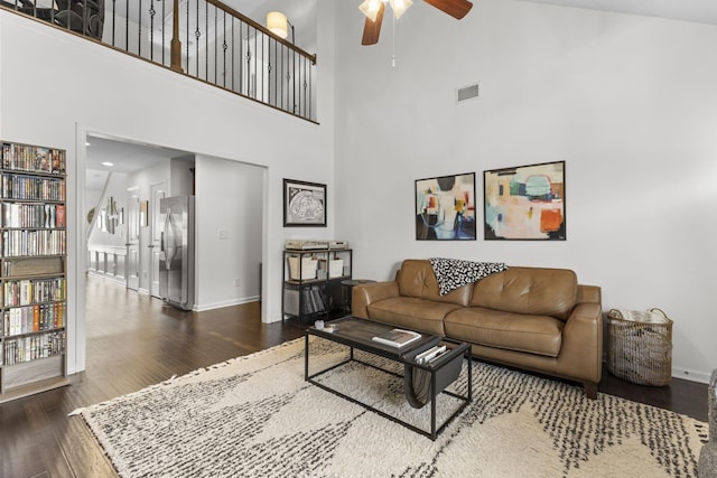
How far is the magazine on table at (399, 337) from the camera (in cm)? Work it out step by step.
Edge pixels: (371, 339), (421, 334)
Actual size ≈ 33.6 cm
Apparent size = √((421 - 371)² + (339 - 334)²) = 50 px
Focal length ≈ 330 px
Distance from the camera = focal length × actual size / apparent size = 330 × 33.6 / 50 = 221.8 cm
